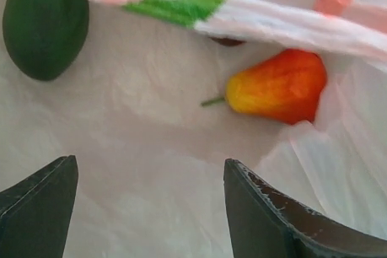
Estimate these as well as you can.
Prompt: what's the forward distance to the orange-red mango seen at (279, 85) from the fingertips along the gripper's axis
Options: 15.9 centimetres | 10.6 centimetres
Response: 10.6 centimetres

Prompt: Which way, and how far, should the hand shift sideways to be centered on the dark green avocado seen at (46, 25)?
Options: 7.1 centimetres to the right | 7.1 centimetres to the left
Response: 7.1 centimetres to the left

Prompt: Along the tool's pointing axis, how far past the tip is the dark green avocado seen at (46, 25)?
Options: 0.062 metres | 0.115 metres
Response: 0.115 metres

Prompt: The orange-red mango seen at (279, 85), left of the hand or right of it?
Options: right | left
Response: right

